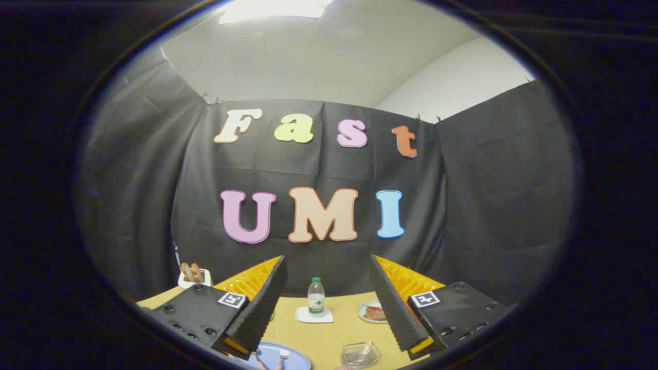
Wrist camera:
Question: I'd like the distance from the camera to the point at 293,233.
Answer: It's about 78.6 centimeters away.

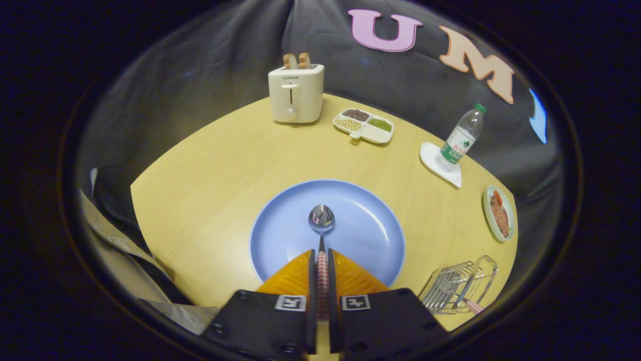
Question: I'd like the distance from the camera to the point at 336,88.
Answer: It's about 63.4 centimeters away.

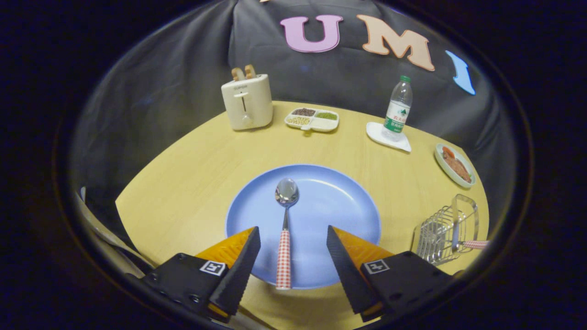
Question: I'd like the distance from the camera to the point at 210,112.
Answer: It's about 70.4 centimeters away.

